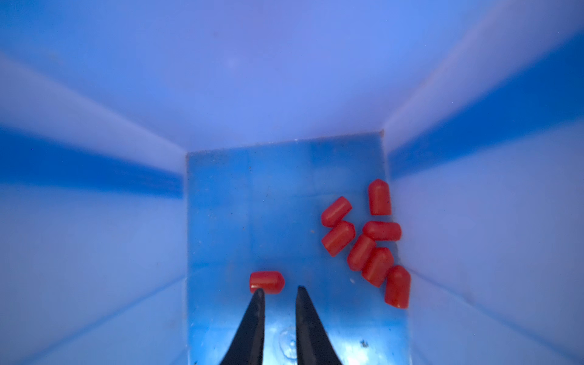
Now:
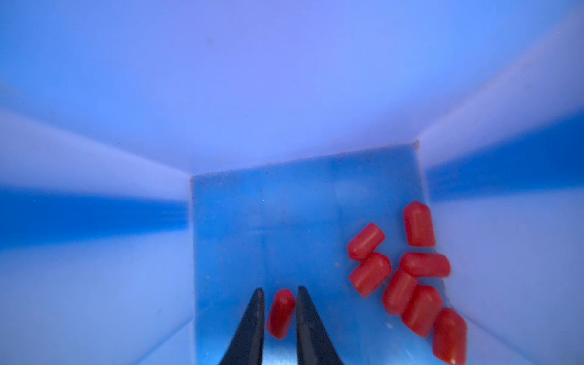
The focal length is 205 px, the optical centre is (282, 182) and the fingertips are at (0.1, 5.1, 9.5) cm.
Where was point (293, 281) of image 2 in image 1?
[274, 246]
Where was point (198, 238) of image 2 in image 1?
[190, 207]
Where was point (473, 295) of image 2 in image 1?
[415, 250]
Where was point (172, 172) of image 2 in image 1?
[170, 146]
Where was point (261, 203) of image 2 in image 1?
[248, 179]
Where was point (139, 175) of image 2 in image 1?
[143, 144]
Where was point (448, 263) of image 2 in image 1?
[400, 229]
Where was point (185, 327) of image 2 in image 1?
[177, 282]
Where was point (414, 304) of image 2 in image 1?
[372, 261]
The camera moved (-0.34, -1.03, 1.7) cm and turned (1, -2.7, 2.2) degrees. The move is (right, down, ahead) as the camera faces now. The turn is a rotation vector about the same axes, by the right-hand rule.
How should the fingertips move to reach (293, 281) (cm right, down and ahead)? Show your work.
Match in image 1: (274, 246)
Lens distortion: small
With the camera's turn undone = (274, 246) rotated by (-1, 2.7, -2.2) degrees = (286, 250)
Parallax in y = 250 - 281 = -31 px
Pixels from centre = 250 - 182 = 68 px
Depth = (focal length · move down - pixels from centre · move ahead) / parallax = (205 · (-1.03) - 68 · 1.7) / (-31) = (-211.15 - 115.6) / (-31) = -326.75 / (-31) = 10.5 cm
Right of the camera ≈ 0.6 cm
Down from the camera ≈ 4.8 cm
Offset = (right, down, depth) - fingertips = (0.6, 4.8, 10.5) - (0.1, 5.1, 9.5) = (0.5, -0.3, 1.0) cm
Between the fingers? maybe
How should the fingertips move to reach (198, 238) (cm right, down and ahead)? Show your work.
Match in image 1: (190, 207)
Lens distortion: small, but non-square pixels can throw off triangulation
Depth ≈ 12.0 cm
Right of the camera ≈ -4.9 cm
Down from the camera ≈ 3.1 cm
Offset = (right, down, depth) - fingertips = (-4.9, 3.1, 12.0) - (0.1, 5.1, 9.5) = (-5.0, -2.0, 2.5) cm
Between the fingers? no
